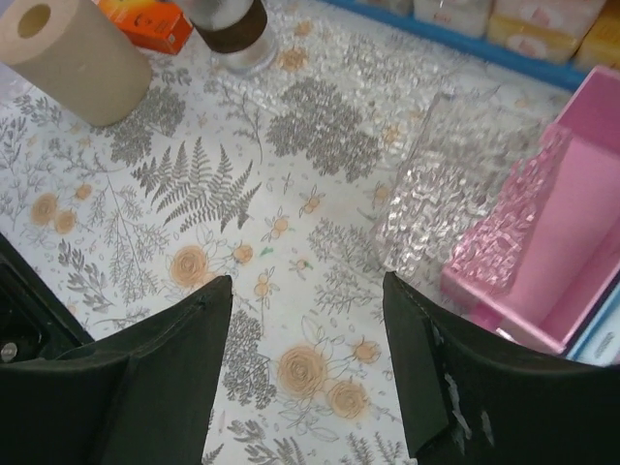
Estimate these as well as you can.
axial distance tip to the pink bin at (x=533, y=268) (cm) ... 8.0
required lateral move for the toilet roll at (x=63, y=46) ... left
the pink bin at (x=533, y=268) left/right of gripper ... right
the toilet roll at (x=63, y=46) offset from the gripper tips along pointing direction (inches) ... 11.0
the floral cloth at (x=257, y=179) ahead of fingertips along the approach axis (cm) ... 19.8
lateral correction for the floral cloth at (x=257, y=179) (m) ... left 0.051
